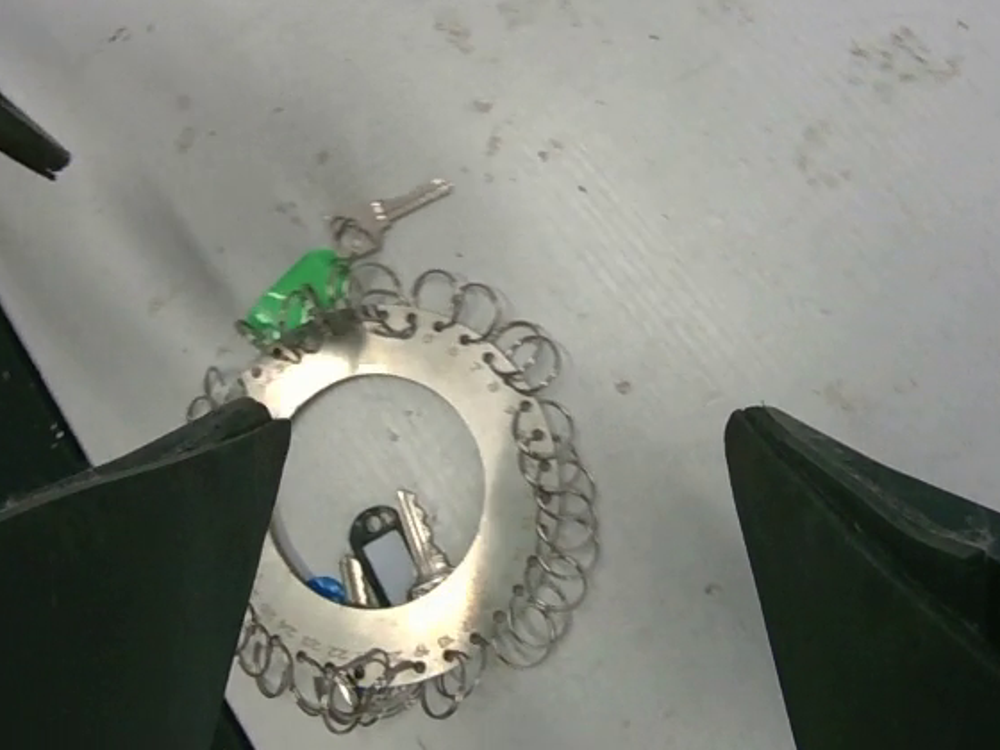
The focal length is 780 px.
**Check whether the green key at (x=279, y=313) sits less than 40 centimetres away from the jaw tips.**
yes

